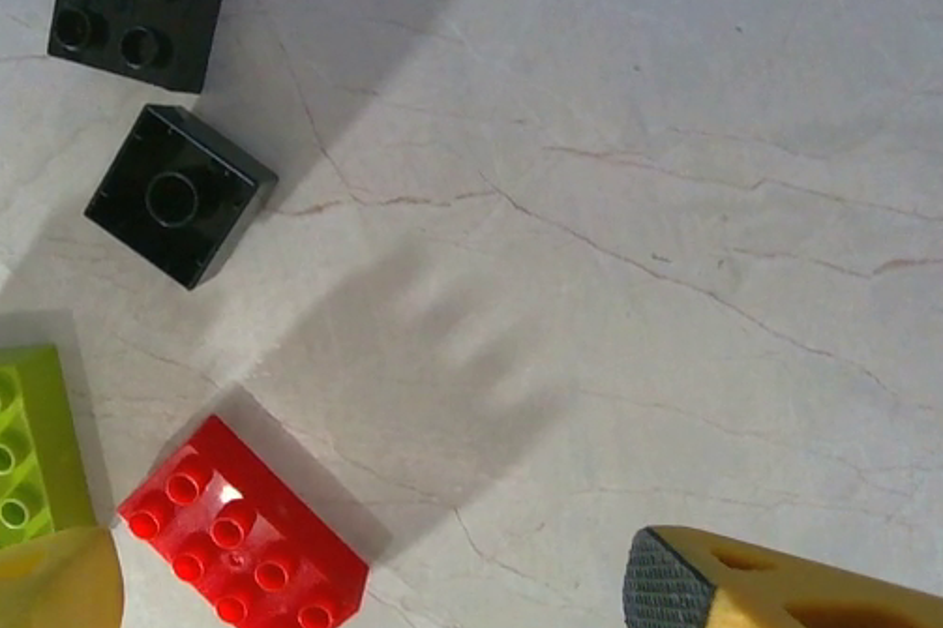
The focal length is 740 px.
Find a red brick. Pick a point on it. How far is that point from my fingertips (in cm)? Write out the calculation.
Where the fingertips would meet: pixel (376, 569), depth ≈ 9.3 cm
Red brick: pixel (246, 542), depth ≈ 19.3 cm
Ahead = object depth - fingertip depth = 19.3 - 9.3 = 10.0 cm
Right of the fingertips ≈ -3.2 cm
Down from the fingertips ≈ 3.1 cm
Total distance = sqrt(ahead^2 + right^2 + down^2) = sqrt(10.0^2 + (-3.2)^2 + 3.1^2) = 10.9 cm
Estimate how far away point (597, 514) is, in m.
0.196
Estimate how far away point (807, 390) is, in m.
0.181
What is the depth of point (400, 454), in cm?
20.1
